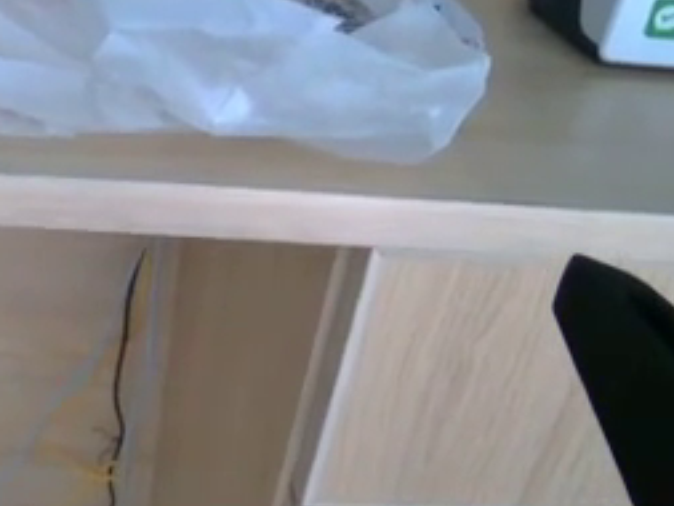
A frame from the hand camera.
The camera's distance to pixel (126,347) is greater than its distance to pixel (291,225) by 53.0 centimeters.
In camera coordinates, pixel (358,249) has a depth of 30.2 centimeters.
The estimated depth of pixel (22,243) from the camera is 74.8 centimeters.
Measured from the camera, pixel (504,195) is 30.1 centimeters away.
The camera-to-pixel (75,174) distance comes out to 24.8 centimeters.
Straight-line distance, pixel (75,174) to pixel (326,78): 7.7 centimeters.
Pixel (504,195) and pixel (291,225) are 7.5 centimeters apart.
